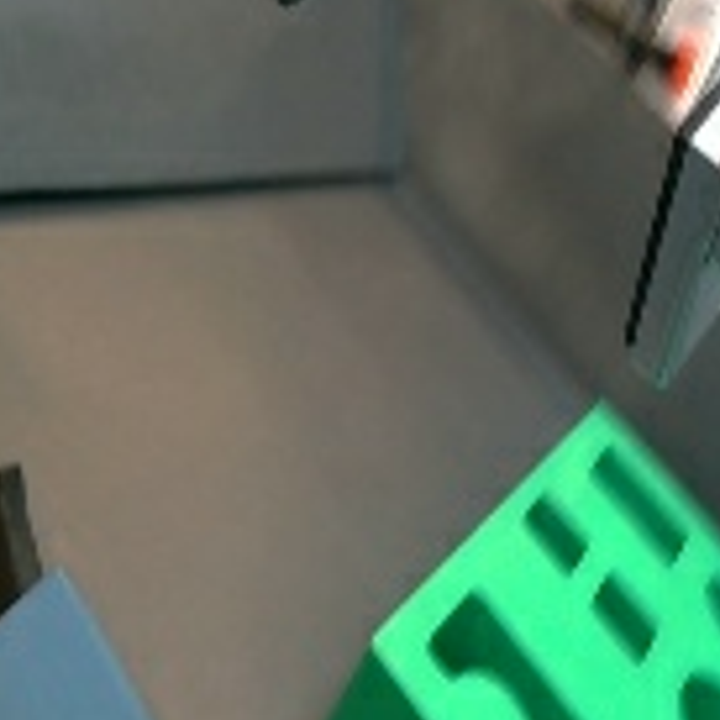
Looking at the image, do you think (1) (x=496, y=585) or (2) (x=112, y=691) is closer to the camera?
(2) (x=112, y=691)

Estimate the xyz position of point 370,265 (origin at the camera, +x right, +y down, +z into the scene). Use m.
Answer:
(0.008, -0.046, 0.527)

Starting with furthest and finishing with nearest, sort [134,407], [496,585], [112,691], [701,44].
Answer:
[701,44] → [134,407] → [496,585] → [112,691]

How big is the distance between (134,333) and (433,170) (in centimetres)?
30.2

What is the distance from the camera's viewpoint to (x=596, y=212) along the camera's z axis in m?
0.56

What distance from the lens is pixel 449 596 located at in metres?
0.31

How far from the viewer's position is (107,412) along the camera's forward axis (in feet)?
1.15

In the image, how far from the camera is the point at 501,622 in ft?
1.02

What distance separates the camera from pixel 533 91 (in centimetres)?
58.2

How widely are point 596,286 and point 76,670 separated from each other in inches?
17.69

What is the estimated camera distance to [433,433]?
0.45m

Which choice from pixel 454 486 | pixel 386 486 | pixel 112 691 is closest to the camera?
pixel 112 691

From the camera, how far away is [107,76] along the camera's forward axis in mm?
432

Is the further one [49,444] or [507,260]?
[507,260]

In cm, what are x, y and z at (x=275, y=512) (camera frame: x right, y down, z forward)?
(-3.5, 4.9, 36.3)

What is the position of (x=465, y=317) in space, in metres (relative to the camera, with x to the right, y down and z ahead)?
(0.071, -0.021, 0.547)

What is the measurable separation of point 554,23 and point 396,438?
0.28 meters

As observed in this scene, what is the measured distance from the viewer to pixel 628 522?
15.58 inches

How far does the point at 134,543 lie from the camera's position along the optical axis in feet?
1.05

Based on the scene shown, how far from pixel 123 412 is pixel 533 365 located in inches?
11.66

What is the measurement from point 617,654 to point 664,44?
0.37m

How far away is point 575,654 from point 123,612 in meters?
0.17

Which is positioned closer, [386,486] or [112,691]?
[112,691]
